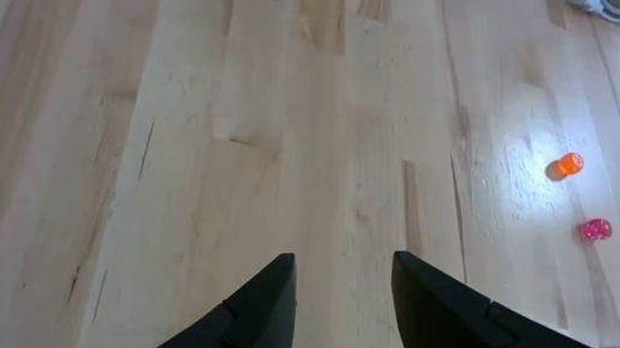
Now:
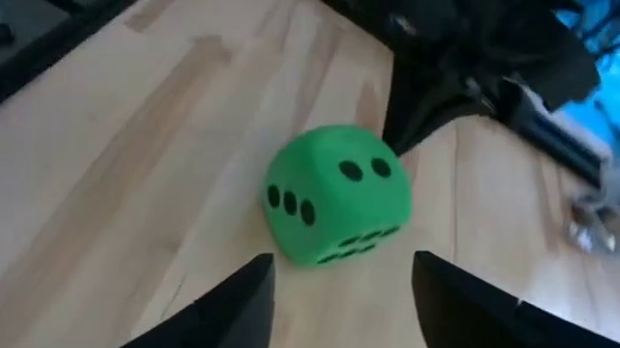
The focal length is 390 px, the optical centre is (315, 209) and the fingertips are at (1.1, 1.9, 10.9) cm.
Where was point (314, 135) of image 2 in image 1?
out of view
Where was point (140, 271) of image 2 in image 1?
[101, 127]
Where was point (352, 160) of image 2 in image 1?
out of view
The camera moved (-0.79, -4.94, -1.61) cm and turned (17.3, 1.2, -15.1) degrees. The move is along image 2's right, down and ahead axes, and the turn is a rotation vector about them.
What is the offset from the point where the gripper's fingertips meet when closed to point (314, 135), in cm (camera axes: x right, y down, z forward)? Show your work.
In image 1: out of view, so can't triangulate
Depth: about 25.6 cm
Right of the camera = (x - centre x) * depth / focal length = (314 - 315) * 25.6 / 390 = -0.1 cm
Down from the camera = (y - centre y) * depth / focal length = (135 - 209) * 25.6 / 390 = -4.9 cm
From the fingertips = (right, down, depth) - fingertips = (-0.1, -4.9, 25.6) - (1.1, 1.9, 10.9) = (-1.2, -6.8, 14.7) cm
Between the fingers? no
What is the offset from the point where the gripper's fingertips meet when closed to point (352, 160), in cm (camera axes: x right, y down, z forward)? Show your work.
In image 1: out of view, so can't triangulate
Depth: about 25.2 cm
Right of the camera = (x - centre x) * depth / focal length = (352 - 315) * 25.2 / 390 = 2.4 cm
Down from the camera = (y - centre y) * depth / focal length = (160 - 209) * 25.2 / 390 = -3.2 cm
From the fingertips = (right, down, depth) - fingertips = (2.4, -3.2, 25.2) - (1.1, 1.9, 10.9) = (1.3, -5.1, 14.3) cm
Between the fingers? no
